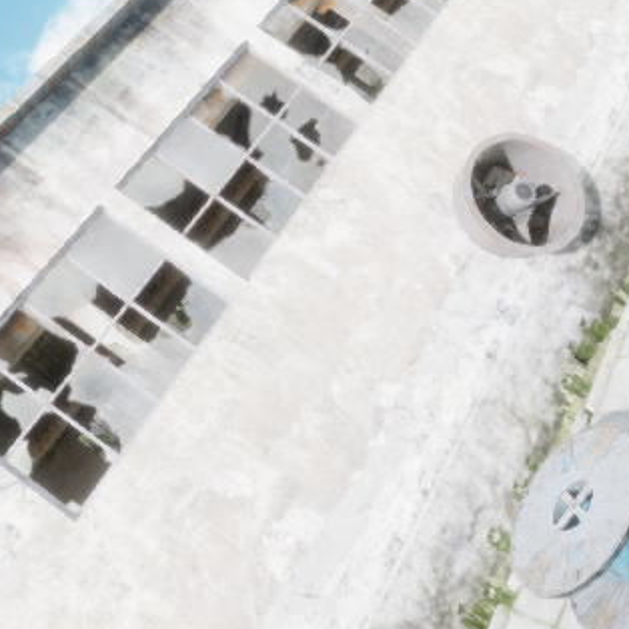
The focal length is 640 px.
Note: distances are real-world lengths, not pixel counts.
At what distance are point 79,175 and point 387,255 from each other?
522 cm

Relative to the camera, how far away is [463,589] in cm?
1002

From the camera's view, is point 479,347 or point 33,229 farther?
point 479,347

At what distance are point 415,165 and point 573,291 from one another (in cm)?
347

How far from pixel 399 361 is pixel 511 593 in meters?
3.38

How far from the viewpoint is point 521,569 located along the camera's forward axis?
8.02 meters

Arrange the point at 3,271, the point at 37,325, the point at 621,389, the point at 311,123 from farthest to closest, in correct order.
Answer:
the point at 311,123
the point at 37,325
the point at 621,389
the point at 3,271

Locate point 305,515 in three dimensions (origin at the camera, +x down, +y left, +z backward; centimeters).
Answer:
(276, 17, -968)

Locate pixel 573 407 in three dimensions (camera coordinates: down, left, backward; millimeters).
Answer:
(1370, -4086, -10883)

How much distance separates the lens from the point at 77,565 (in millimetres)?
8862

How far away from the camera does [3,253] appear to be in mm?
9328

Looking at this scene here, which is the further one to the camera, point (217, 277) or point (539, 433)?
point (539, 433)

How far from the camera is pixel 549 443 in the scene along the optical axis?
10791 millimetres

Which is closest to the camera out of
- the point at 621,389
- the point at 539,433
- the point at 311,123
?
the point at 621,389

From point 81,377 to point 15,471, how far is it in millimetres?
18483

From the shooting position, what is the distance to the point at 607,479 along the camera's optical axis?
7.51 m

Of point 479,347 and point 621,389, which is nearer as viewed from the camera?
point 621,389

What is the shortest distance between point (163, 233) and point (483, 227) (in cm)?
520

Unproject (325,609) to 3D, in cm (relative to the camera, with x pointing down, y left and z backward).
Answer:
(391, -10, -952)

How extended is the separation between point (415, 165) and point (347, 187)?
1.38 m

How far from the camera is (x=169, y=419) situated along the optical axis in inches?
373

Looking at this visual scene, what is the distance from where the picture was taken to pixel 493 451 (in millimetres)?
10543

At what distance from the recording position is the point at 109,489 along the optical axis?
9.12m
